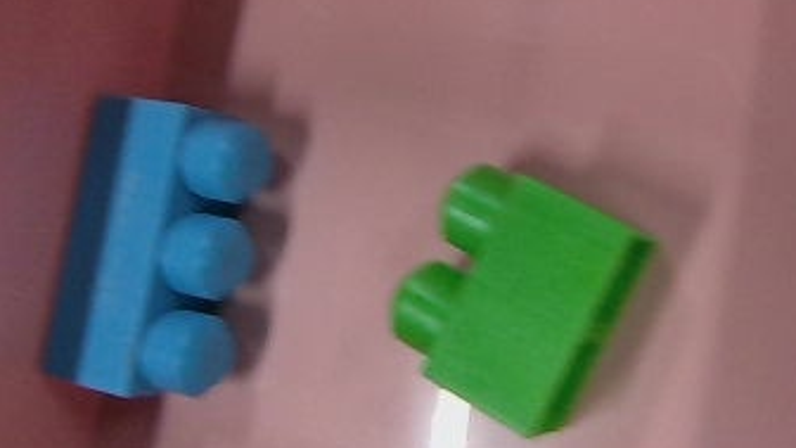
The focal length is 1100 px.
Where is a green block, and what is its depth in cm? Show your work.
Pixel: (522, 295)
Endpoints: (461, 399), (568, 195)
Apparent span = √((568 − 461)² + (399 − 195)²) = 230 px
Real span ≈ 6.3 cm
Depth = focal length × real span ÷ apparent span = 1100 × 6.3 ÷ 230 = 30.1 cm
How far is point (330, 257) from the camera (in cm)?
36.4
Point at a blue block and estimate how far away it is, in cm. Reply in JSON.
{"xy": [159, 254], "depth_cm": 35.4}
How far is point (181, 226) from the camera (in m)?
0.356
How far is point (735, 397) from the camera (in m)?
0.310
